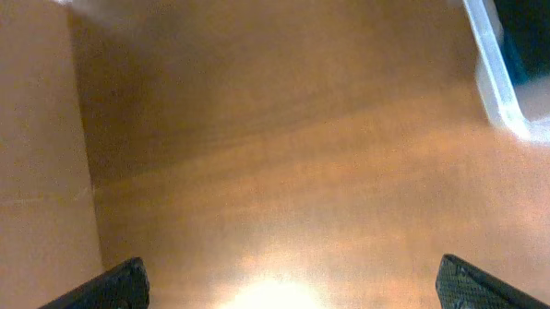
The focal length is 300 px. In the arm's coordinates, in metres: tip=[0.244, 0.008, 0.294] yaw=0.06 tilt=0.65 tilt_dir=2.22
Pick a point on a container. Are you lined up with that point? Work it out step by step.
Container: at (541, 109)
Spot straight below the gripper: (388, 209)
Offset right in the picture ≈ 0.159 m
Offset up in the picture ≈ 0.112 m
Picture right, in the arm's axes = (cos(yaw), sin(yaw)) = (cos(0.06), sin(0.06)) = (0.998, 0.060)
Picture up, in the arm's axes = (-sin(yaw), cos(yaw)) = (-0.060, 0.998)
Move = offset right × picture right + offset up × picture up = 0.159 × (0.998, 0.060) + 0.112 × (-0.060, 0.998) = (0.152, 0.121) m
Goal = tip + move = (0.244, 0.008) + (0.152, 0.121) = (0.396, 0.129) m
Length of the move = √(0.152² + 0.121²) = 0.194 m
Lined up (within 0.02 m)? 0.194 ≥ 0.02, so no
